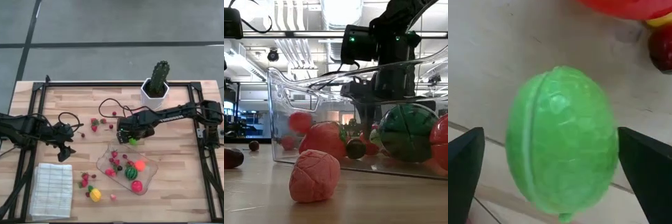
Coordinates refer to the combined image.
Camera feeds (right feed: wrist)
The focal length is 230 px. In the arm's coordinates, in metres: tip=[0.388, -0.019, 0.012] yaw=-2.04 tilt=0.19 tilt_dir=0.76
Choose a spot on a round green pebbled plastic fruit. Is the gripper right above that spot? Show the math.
Round green pebbled plastic fruit: pixel (562, 143)
Going straight down, the gripper lands at: (557, 135)
Gap right in the image ~ 0.003 m
Gap up in the image ~ 0.009 m (measured parallel to the ground, though from here the point appears below the landing spot)
Image right, in the arm's axes = (cos(yaw), sin(yaw)) = (cos(-2.04), sin(-2.04)) = (-0.452, -0.892)
Image up, in the arm's axes = (-sin(yaw), cos(yaw)) = (0.892, -0.452)
Move = gap right * image right + gap up * image up = 0.003 * (-0.452, -0.892) + 0.009 * (0.892, -0.452) = (0.007, -0.007) m
Target = tip + move = (0.388, -0.019) + (0.007, -0.007) = (0.395, -0.026) m
Distance to move = sqrt(0.007**2 + (-0.007)**2) = 0.010 m
Lined up (within 0.02 m)? 0.010 < 0.02, so yes
